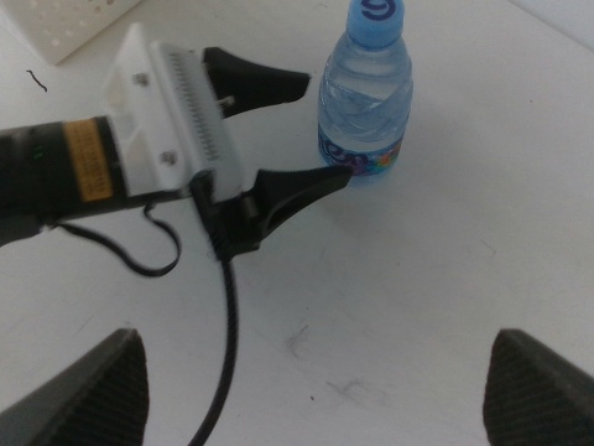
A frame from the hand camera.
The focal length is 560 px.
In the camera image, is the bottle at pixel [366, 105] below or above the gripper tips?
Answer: above
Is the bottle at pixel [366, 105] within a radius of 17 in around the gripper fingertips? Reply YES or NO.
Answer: YES
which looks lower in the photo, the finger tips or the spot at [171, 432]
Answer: the spot at [171, 432]
